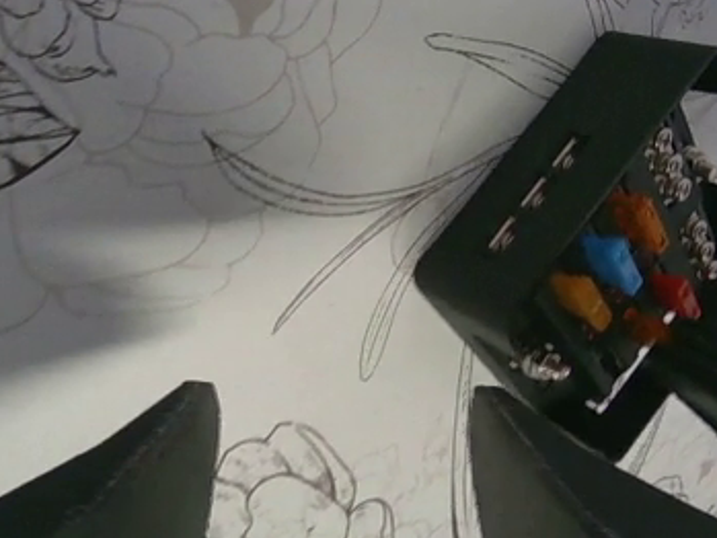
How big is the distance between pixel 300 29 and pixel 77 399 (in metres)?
0.085

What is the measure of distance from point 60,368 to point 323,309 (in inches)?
2.39

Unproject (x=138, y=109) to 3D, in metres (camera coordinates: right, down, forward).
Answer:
(-0.039, -0.028, 0.144)

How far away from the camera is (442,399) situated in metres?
0.225

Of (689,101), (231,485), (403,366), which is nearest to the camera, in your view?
(231,485)

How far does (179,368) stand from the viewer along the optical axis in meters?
0.169

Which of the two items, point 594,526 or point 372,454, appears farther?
point 372,454

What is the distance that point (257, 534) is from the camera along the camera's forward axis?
200mm

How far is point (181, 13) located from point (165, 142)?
2.3 cm

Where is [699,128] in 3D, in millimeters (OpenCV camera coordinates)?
(107, -44, 256)

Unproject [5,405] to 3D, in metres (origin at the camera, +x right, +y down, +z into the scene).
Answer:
(-0.066, 0.025, 0.148)

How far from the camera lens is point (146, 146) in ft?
0.484

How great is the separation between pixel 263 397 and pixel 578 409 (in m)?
0.096

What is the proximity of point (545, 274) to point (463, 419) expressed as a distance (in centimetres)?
6.9

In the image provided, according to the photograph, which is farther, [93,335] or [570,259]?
[570,259]

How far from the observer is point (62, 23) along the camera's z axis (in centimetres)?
13.2

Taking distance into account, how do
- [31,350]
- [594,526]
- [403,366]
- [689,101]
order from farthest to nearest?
1. [689,101]
2. [403,366]
3. [31,350]
4. [594,526]

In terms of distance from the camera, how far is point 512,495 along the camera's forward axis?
0.111 m

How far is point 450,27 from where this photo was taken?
7.11 inches

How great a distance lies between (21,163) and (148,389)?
5.4 cm

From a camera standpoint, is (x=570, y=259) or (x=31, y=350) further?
(x=570, y=259)

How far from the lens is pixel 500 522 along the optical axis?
120 millimetres

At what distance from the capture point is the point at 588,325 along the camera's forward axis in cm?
20.8
